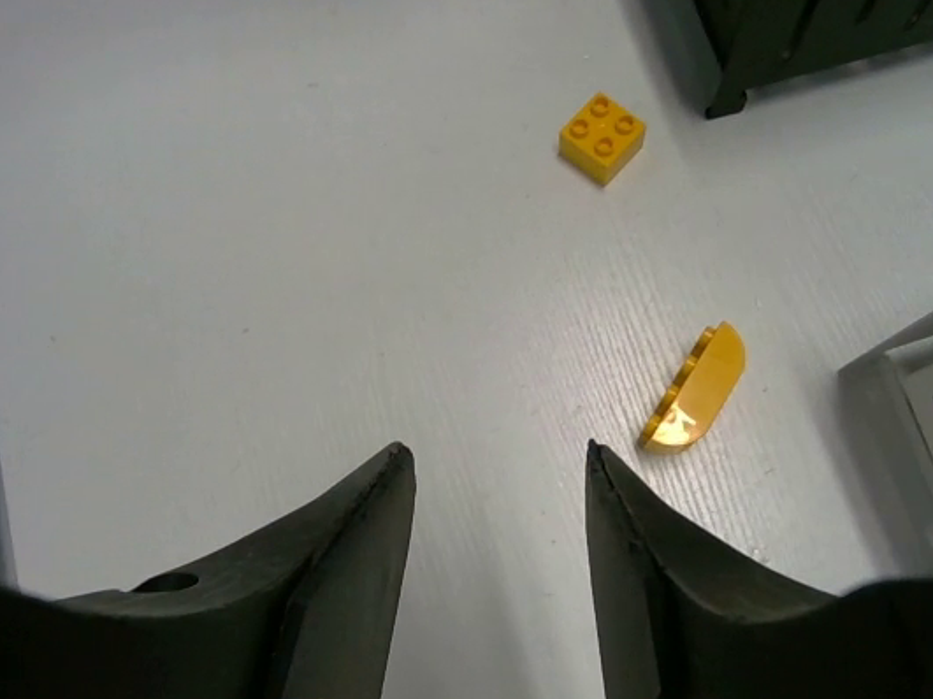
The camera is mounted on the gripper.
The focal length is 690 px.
To bring the curved orange lego @ (698,387) within the gripper's grasp, should the gripper travel toward the camera image's left side?
no
Which side of the photo, top or bottom, should a crop start from so that the curved orange lego @ (698,387) disappears before the square orange lego @ (601,137)?
bottom
If each object's y is its pixel distance from the top edge of the image, which is nearer zero, the square orange lego @ (601,137) or the curved orange lego @ (698,387)?
the square orange lego
If you push the curved orange lego @ (698,387) toward the centre of the photo, on which side of it are you, right or left?
right
